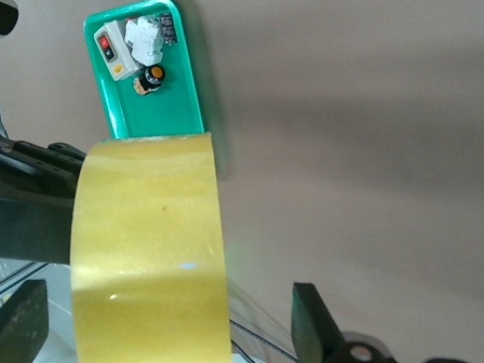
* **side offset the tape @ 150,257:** Left: 0.3 inches.
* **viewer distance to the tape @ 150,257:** 5.8 inches.
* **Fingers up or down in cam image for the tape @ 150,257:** Up.
